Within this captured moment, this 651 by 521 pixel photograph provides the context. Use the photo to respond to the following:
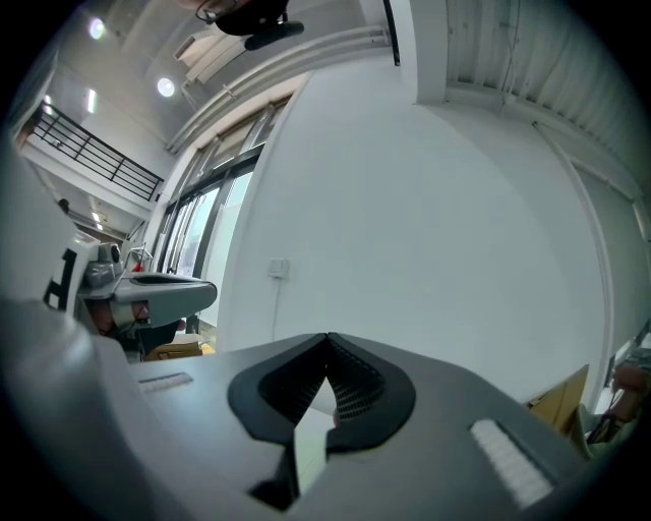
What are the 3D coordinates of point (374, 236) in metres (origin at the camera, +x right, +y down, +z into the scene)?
(0.179, -0.077, 0.571)

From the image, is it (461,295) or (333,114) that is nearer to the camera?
(461,295)

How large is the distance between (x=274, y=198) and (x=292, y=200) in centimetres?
13.6

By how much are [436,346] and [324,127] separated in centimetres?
132.5

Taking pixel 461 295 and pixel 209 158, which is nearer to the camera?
pixel 461 295

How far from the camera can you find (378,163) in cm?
65.6

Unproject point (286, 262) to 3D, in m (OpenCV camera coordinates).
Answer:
(-0.181, 0.023, 0.653)

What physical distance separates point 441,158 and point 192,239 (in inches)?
102.11

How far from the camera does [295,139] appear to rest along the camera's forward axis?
0.930m

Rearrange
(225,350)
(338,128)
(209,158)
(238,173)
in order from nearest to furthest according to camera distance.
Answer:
(225,350), (338,128), (238,173), (209,158)

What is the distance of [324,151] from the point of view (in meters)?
0.795

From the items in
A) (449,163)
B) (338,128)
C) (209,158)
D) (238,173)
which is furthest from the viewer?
(209,158)

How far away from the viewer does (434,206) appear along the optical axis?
20.60 inches

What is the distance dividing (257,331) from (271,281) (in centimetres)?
23.6

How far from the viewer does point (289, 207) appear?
2.464 ft

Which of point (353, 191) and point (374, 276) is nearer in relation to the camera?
point (374, 276)

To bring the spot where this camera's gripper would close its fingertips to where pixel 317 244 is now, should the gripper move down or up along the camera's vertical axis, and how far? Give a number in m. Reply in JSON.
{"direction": "up", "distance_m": 0.103}

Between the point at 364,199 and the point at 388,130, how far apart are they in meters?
0.518

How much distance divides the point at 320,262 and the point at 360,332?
0.992 feet

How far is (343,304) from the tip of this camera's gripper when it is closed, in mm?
454

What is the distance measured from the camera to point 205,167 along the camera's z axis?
2.497 metres

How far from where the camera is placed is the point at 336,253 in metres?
0.603

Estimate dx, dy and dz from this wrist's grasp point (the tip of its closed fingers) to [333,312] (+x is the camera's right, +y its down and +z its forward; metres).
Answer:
(0.026, 0.152, 0.435)

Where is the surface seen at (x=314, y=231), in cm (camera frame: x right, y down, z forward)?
(-5.8, -11.0, 66.2)

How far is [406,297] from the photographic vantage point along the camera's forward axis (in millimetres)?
478

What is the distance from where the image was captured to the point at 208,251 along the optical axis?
1447 millimetres

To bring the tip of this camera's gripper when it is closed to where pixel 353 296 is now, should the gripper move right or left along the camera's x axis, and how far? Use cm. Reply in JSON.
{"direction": "right", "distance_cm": 9.8}
